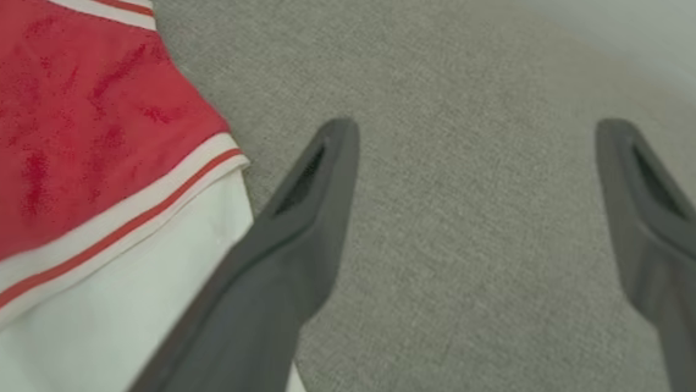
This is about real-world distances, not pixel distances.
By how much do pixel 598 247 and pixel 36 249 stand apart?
23.3cm

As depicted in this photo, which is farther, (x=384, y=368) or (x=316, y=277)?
(x=384, y=368)

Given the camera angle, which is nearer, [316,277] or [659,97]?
[316,277]

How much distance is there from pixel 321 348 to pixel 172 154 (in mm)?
95

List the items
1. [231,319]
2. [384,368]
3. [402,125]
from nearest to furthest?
[231,319] < [384,368] < [402,125]

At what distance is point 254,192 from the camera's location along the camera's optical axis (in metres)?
0.261

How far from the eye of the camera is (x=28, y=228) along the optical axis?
225 mm

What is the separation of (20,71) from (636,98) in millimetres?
334

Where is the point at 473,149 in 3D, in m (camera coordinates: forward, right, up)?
(0.297, 0.063, 0.023)

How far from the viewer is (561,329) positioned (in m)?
0.261

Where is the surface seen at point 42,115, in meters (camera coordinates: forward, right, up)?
(0.255, -0.117, 0.033)

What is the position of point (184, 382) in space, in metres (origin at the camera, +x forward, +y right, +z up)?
(0.071, -0.017, -0.019)

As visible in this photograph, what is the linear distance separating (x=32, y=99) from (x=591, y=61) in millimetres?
308

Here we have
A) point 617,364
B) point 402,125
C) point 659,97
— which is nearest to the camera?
point 617,364

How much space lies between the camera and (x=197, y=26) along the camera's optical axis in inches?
11.66

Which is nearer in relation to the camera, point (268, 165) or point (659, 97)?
point (268, 165)

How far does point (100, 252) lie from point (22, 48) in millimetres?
98

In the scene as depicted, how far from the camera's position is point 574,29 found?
537mm

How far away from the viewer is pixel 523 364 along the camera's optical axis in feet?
0.819

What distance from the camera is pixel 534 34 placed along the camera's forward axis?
1.208ft

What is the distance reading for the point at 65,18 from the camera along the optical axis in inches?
10.88

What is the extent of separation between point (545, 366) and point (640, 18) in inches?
15.05

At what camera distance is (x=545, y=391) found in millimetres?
247
